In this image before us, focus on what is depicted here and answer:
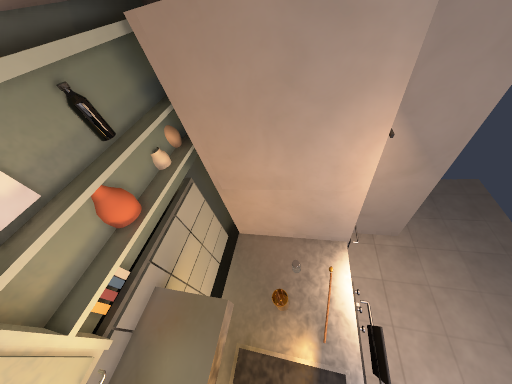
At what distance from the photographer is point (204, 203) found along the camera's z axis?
4.823 ft

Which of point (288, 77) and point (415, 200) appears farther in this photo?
point (415, 200)

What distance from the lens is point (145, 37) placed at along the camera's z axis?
2.513ft

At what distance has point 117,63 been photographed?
0.870 metres

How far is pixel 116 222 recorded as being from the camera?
834 millimetres

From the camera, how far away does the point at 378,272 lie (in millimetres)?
2283

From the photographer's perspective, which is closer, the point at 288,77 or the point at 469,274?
the point at 288,77

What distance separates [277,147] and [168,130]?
0.687 meters

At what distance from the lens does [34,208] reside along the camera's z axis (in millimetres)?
613

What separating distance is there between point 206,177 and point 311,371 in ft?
5.589

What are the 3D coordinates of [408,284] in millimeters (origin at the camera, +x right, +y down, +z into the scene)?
(1741, 1056, 2146)

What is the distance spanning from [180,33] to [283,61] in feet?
1.365

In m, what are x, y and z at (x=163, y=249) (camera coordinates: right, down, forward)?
(-0.521, 0.324, 1.059)

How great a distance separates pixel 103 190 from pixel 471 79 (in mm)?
2090

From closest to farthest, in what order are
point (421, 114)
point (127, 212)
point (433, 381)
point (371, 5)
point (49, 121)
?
point (371, 5) → point (49, 121) → point (127, 212) → point (421, 114) → point (433, 381)

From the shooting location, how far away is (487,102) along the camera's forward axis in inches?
47.77

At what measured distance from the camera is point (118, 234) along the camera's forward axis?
0.850 metres

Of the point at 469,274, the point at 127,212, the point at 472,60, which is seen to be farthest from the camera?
the point at 469,274

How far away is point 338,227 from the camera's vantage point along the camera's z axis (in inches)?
61.25

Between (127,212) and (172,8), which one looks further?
(127,212)

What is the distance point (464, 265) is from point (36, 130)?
11.907 feet

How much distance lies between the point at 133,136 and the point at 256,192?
32.48 inches

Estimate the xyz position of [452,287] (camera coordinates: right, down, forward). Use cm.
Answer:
(214.4, 104.2, 205.2)
